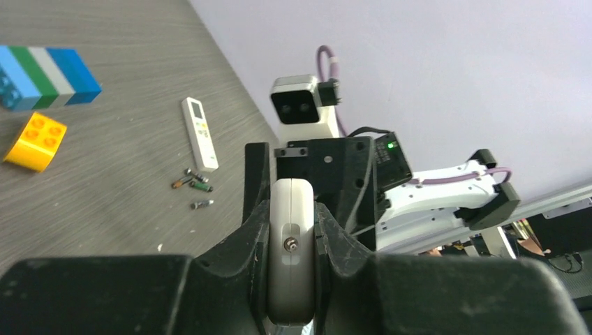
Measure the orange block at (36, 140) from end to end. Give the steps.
True span ≈ 5.6 cm
Edges: (24, 166), (48, 118)
Span in the image = √((48 − 24)² + (166 − 118)²) = 54 px
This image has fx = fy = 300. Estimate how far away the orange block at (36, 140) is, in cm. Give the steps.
Distance from the camera = focal length × true span ÷ span in the image = 300 × 5.6 ÷ 54 = 31.1 cm
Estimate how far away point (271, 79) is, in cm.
83.8
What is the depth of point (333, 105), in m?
0.295
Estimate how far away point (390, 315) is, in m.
0.030
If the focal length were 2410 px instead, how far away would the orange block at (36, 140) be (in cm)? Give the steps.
Distance from the camera = focal length × true span ÷ span in the image = 2410 × 5.6 ÷ 54 = 249.9 cm
